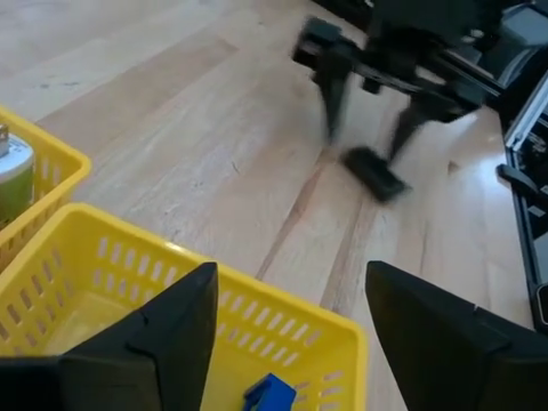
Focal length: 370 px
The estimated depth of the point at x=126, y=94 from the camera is 0.305 m.
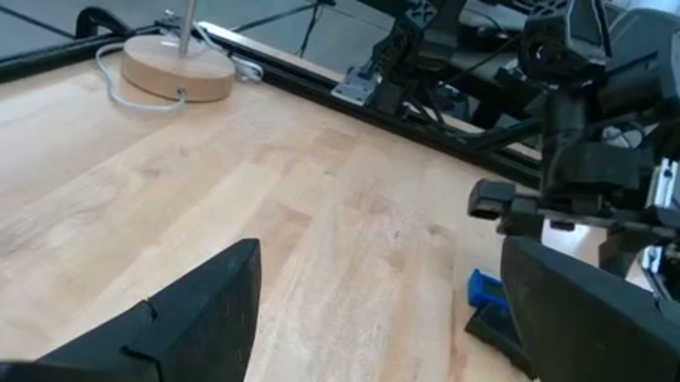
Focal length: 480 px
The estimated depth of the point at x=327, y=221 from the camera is 0.457 m.
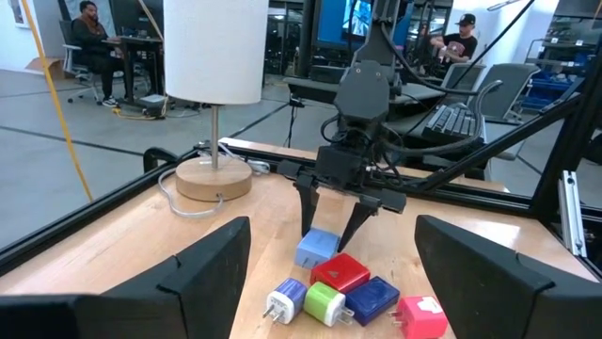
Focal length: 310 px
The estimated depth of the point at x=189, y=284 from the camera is 0.063 m.
